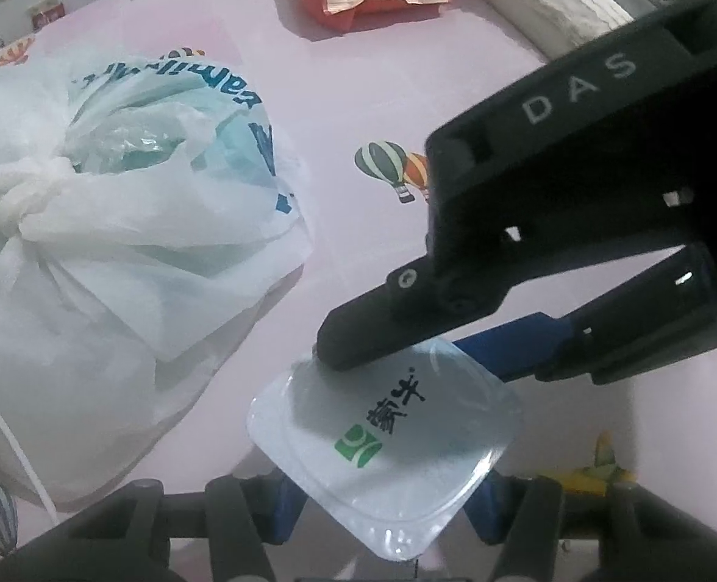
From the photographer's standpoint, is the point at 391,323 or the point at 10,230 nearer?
the point at 391,323

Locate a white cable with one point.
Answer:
(13, 440)

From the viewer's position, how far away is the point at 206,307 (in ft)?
0.548

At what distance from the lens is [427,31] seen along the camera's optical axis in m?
0.313

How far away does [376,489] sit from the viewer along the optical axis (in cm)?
10.6

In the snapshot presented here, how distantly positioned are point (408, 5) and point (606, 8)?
15.7 centimetres

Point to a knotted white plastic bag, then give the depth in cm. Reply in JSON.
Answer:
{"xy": [92, 237], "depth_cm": 13.8}

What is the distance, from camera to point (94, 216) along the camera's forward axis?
0.452ft

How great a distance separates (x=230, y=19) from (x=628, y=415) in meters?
0.426

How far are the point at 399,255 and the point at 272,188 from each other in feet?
0.219

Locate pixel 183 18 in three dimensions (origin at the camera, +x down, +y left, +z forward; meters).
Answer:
(-0.268, 0.169, 0.363)

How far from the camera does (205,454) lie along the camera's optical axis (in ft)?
0.570

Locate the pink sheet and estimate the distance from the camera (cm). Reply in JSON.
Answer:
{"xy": [342, 103], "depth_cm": 27.0}

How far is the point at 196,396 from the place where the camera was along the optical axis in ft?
0.601

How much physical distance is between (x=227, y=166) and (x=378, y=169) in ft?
0.302

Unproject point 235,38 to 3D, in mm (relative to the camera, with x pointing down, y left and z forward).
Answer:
(-213, 103, 332)

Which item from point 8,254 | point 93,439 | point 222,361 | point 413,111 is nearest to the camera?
point 8,254

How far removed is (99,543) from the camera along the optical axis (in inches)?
2.46

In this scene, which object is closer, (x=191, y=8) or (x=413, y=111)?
(x=413, y=111)

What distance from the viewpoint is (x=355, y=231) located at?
223mm

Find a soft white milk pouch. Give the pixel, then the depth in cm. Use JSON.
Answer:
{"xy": [385, 439], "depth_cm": 11.3}
